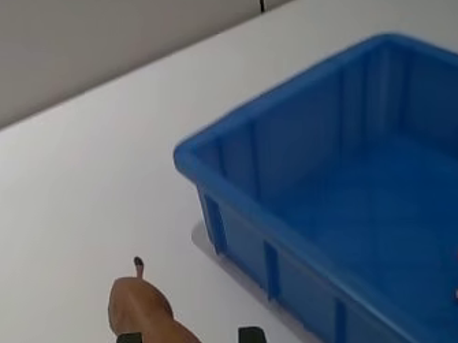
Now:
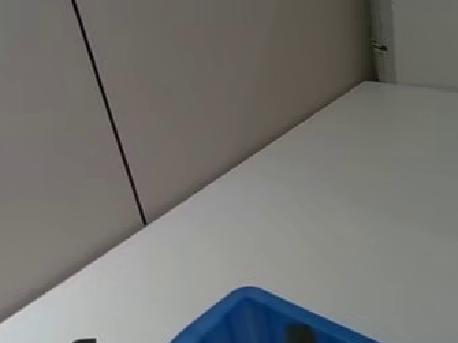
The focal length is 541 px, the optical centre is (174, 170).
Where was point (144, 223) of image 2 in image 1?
[261, 10]
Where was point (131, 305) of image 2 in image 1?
[247, 73]
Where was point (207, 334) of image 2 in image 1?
[344, 66]
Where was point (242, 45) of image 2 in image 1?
out of view
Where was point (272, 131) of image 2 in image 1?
out of view
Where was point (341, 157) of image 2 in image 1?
out of view
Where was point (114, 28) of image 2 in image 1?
out of view
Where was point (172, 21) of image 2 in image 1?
out of view
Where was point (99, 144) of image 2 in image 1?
out of view
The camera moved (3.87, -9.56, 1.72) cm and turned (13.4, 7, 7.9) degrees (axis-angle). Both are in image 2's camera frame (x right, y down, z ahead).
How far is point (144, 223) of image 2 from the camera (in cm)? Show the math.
Match in image 1: (261, 10)
Lens distortion: small
Without the rotation = (261, 10) rotated by (-13.4, -7, -7.9) degrees = (179, 136)
Parallax in y = 136 - 223 = -87 px
Pixels from centre = 136 - 170 = -34 px
Depth = (focal length · move down - pixels from centre · move ahead) / parallax = (541 · (-9.56) - (-34) · 1.72) / (-87) = (-5171.96 - (-58.48)) / (-87) = -5113.48 / (-87) = 58.8 cm
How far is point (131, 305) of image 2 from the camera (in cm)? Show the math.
Match in image 1: (247, 73)
Lens distortion: small
Without the rotation = (247, 73) rotated by (-13.4, -7, -7.9) degrees = (175, 196)
Parallax in y = 196 - 305 = -109 px
Pixels from centre = 196 - 170 = 26 px
Depth = (focal length · move down - pixels from centre · move ahead) / parallax = (541 · (-9.56) - 26 · 1.72) / (-109) = (-5171.96 - 44.72) / (-109) = -5216.68 / (-109) = 47.9 cm
